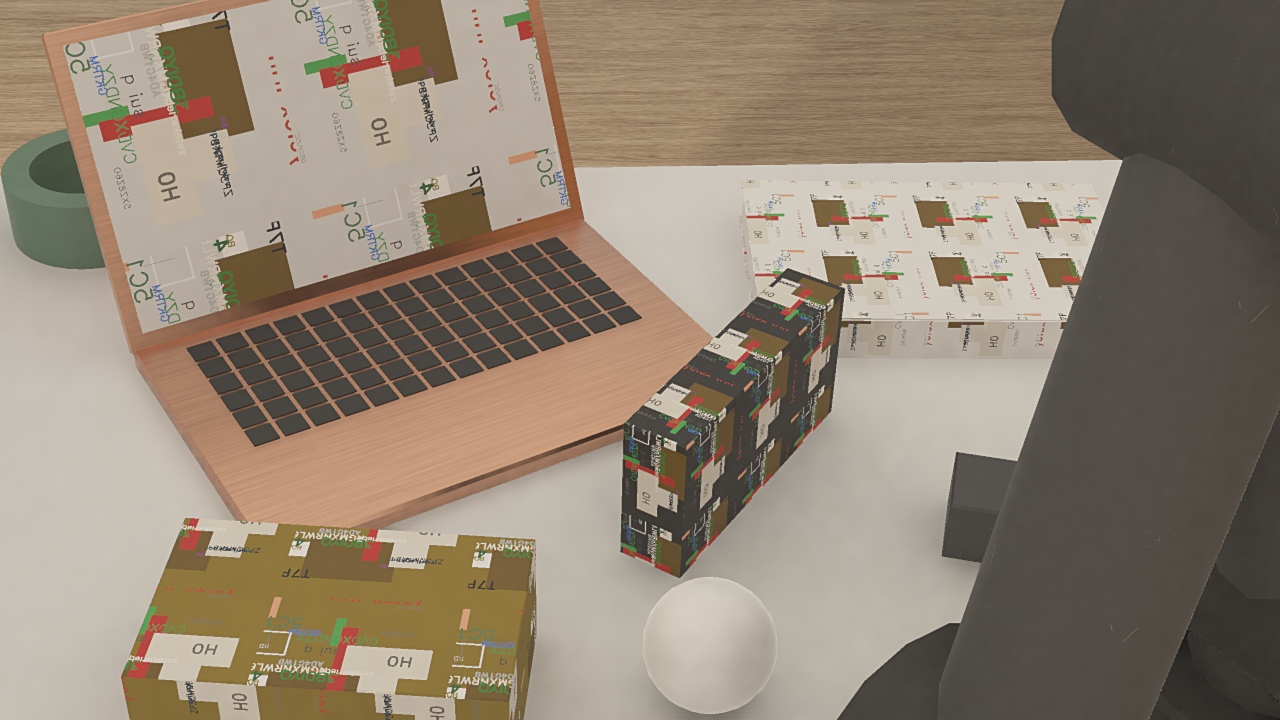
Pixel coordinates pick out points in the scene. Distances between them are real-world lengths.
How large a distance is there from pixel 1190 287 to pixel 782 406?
0.41 meters

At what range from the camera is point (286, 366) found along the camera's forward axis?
1096 millimetres

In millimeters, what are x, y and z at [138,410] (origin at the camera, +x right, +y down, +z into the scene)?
(-302, 30, 1078)

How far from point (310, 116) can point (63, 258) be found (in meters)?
0.20

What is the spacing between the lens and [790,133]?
10.083 ft

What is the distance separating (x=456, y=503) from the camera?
3.339ft

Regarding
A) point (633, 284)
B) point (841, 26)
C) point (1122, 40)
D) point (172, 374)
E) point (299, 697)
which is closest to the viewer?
point (1122, 40)

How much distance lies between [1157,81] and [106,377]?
717 millimetres

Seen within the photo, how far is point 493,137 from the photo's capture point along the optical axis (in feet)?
3.95

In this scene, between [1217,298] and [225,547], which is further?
[225,547]

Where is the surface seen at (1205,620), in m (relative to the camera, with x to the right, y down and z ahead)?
(0.266, 0.123, 0.844)

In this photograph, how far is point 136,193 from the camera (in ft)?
3.59

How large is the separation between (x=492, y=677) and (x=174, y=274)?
41.7 cm

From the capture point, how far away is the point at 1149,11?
1.978 ft

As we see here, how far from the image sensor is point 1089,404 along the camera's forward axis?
2.153 feet

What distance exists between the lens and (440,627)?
2.767ft
